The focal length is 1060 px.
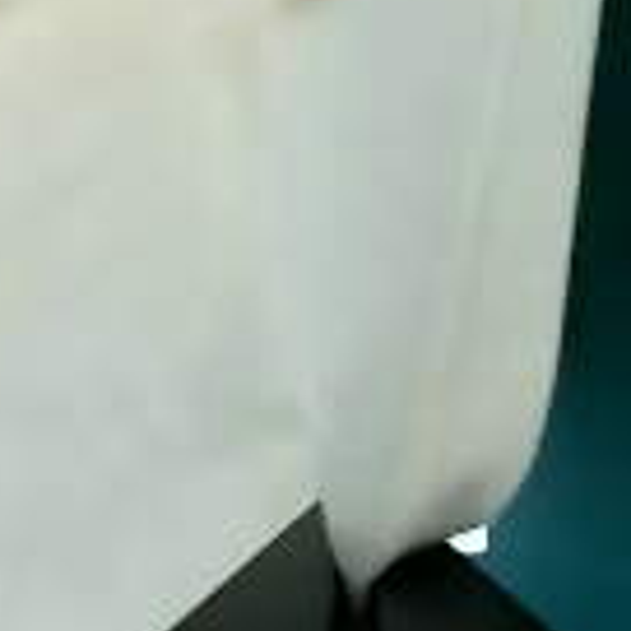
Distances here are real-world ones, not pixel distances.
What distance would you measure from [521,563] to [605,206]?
0.094 meters

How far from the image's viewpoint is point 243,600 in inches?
4.84

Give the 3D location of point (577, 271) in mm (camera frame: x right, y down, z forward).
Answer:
(61, -10, 247)

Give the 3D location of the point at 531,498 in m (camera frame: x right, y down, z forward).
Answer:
(0.054, 0.046, 0.266)

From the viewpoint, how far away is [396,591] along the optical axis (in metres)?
0.127

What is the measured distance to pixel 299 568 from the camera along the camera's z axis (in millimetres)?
134

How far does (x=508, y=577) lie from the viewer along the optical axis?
0.274 metres

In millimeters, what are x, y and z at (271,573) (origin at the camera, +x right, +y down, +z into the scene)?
(-6, 32, 132)

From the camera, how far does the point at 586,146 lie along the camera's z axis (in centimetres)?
24.0

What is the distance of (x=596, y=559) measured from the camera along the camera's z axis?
0.862 feet

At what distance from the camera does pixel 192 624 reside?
0.118 metres

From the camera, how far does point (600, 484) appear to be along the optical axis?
257 mm

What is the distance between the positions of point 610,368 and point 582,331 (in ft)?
0.036

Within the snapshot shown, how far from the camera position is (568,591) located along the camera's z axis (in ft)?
0.878
